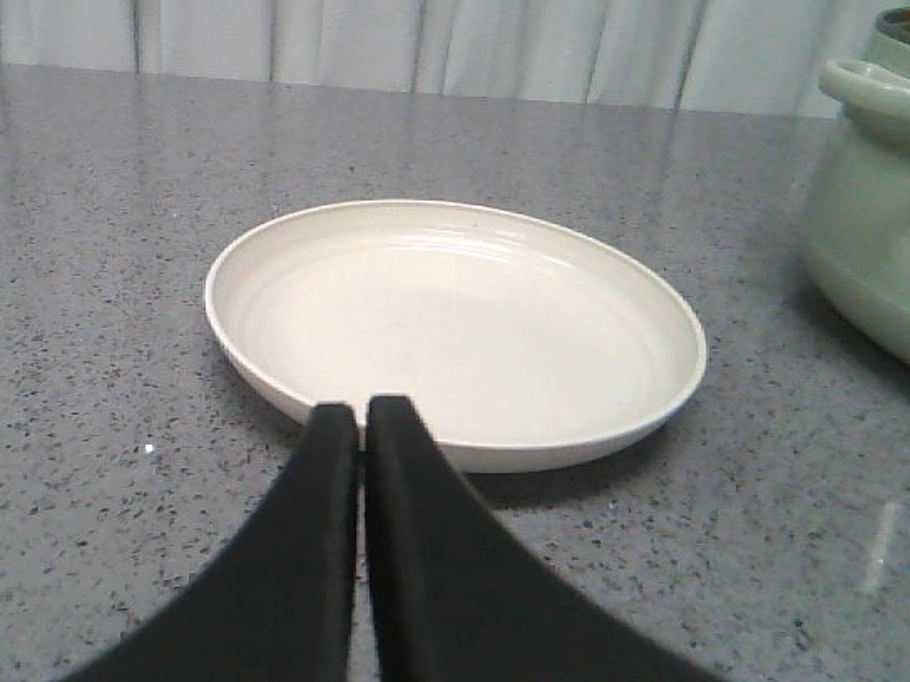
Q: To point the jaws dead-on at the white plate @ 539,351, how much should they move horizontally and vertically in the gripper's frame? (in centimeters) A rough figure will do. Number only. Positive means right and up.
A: 8, -9
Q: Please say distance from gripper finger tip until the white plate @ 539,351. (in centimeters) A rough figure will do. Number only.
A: 23
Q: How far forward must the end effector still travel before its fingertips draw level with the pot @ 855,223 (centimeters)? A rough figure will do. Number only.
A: 22
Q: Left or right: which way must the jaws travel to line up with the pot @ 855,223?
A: right
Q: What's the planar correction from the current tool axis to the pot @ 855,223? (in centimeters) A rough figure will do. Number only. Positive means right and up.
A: 21, -5
